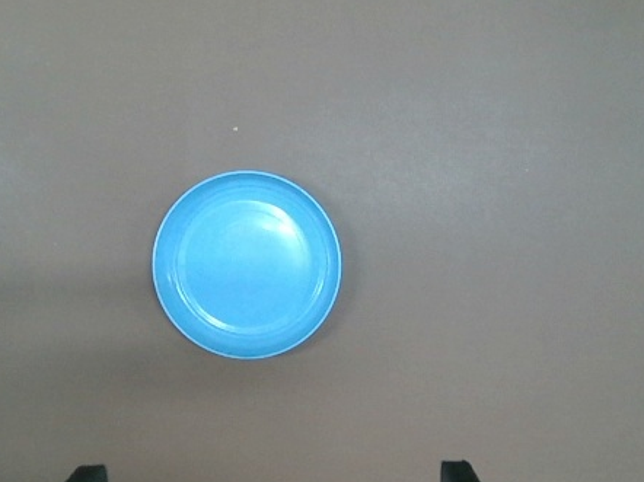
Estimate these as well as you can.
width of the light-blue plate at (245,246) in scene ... 20 cm
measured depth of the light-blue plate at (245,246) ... 60 cm
